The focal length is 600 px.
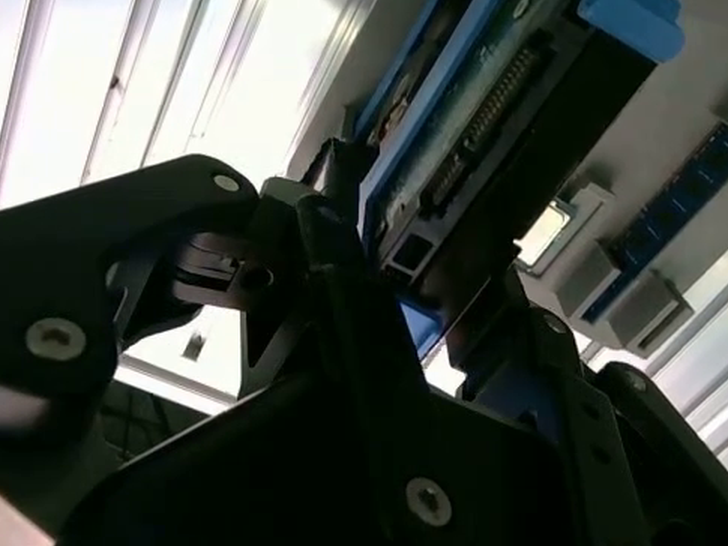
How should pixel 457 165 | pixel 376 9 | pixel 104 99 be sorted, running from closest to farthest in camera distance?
1. pixel 457 165
2. pixel 376 9
3. pixel 104 99

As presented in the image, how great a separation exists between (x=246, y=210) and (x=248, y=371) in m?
0.03

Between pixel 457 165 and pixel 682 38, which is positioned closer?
pixel 682 38

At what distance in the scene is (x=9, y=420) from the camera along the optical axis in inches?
2.43

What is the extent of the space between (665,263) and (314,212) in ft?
0.80

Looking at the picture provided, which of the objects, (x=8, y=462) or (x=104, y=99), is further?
(x=104, y=99)

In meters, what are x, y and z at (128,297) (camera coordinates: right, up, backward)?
(-0.035, -0.004, -0.089)

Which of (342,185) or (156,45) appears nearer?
(342,185)

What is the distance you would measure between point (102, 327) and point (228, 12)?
0.21 meters

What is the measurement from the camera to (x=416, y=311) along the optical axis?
0.408 ft

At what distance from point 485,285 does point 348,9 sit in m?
0.17

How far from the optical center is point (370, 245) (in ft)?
0.43

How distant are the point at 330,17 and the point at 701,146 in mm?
173

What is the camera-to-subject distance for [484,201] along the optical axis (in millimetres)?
114

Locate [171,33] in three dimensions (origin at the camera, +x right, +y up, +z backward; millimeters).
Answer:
(-82, 103, -250)

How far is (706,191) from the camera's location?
0.821ft

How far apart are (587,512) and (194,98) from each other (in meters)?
0.24

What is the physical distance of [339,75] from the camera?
252 mm

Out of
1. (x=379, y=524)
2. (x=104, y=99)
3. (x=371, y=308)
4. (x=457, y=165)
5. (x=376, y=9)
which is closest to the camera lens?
(x=379, y=524)

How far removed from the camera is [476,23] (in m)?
0.14

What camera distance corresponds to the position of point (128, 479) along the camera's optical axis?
6.2 cm

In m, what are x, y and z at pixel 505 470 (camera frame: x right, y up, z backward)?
(0.019, -0.027, -0.082)

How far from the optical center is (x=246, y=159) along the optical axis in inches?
11.05
